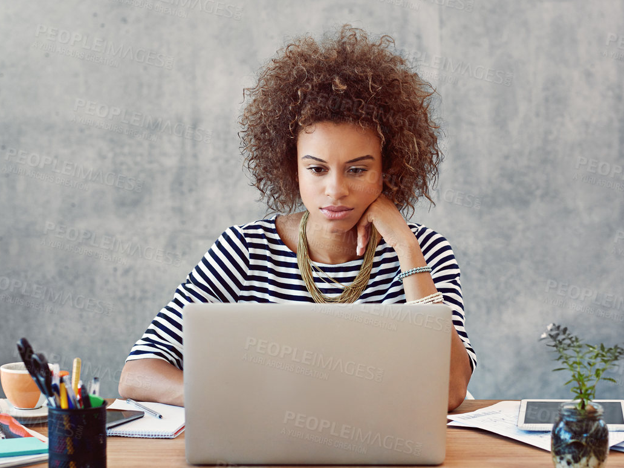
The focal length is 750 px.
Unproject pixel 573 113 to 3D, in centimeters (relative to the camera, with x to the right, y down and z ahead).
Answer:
(111, -51, 314)

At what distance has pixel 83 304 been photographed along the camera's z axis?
3.26 metres

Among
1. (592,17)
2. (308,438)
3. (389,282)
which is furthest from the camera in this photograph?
(592,17)

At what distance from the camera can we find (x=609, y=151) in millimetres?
3140

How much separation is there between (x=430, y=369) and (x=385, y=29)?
2.43 metres

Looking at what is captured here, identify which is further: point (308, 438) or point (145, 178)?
point (145, 178)

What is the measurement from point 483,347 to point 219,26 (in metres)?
1.77

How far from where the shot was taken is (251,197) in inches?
128

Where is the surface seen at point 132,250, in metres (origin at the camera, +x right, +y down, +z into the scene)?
(-0.77, 0.07, 3.26)

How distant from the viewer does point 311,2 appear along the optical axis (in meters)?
3.20

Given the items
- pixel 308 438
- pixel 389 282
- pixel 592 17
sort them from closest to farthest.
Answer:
pixel 308 438 → pixel 389 282 → pixel 592 17

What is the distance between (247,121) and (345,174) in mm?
437

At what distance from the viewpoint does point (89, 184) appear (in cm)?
325

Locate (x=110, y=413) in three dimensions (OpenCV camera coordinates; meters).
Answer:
(-0.35, 0.31, 1.32)

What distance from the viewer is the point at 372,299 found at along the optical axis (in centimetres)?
181

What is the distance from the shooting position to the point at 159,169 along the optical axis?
3.25 metres

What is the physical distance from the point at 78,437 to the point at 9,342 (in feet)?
8.34

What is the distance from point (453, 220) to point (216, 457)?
2314 mm

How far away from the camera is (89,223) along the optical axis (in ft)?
10.7

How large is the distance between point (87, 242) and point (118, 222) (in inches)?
6.2

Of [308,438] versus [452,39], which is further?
[452,39]

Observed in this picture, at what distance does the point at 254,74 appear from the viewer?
3.23 m
